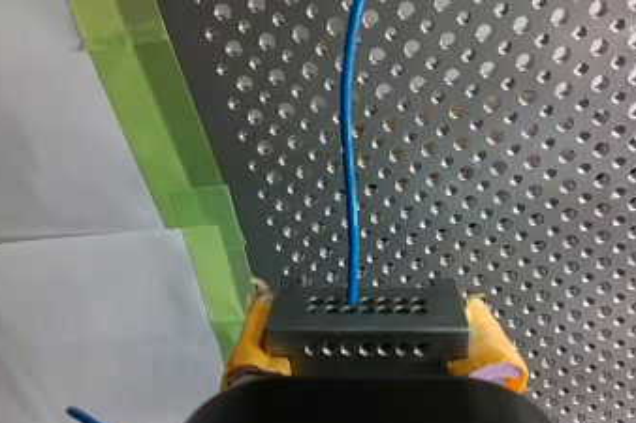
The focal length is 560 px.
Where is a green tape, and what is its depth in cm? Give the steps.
Position in the image: (192, 177)
Edges: (144, 181), (211, 154)
Size in pixels = √((211 − 144)² + (181 − 154)²) = 72 px
Real size ≈ 4.9 cm
Distance from the camera = focal length × real size ÷ size in pixels = 560 × 4.9 ÷ 72 = 38.1 cm
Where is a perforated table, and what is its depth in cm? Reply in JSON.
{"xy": [569, 188], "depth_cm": 35.6}
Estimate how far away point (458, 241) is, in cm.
38.2
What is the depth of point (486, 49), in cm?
31.7
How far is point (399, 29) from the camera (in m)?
0.315
